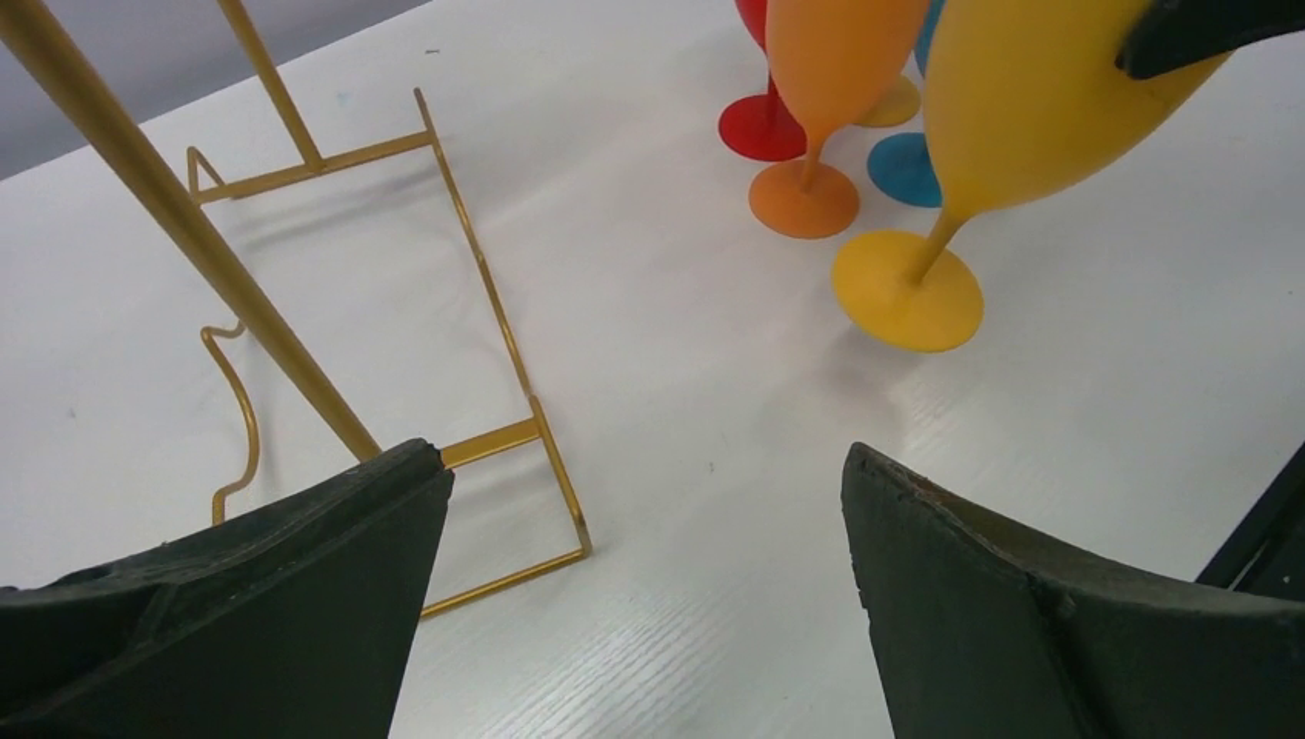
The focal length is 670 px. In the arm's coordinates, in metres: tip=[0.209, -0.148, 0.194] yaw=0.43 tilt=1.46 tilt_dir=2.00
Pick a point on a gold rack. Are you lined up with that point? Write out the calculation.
Gold rack: pixel (197, 242)
Going straight down, the gripper lands at: (662, 633)
Error right in the image ~ -0.115 m
Error up in the image ~ 0.054 m
Image right, in the arm's axes = (cos(yaw), sin(yaw)) = (cos(0.43), sin(0.43)) = (0.909, 0.417)
Image up, in the arm's axes = (-sin(yaw), cos(yaw)) = (-0.417, 0.909)
Move = error right * image right + error up * image up = -0.115 * (0.909, 0.417) + 0.054 * (-0.417, 0.909) = (-0.127, 0.001) m
New position = tip + move = (0.209, -0.148) + (-0.127, 0.001) = (0.082, -0.147) m
Distance to move = sqrt((-0.127)**2 + 0.001**2) = 0.127 m
Lined up (within 0.02 m)? 0.127 >= 0.02, so no
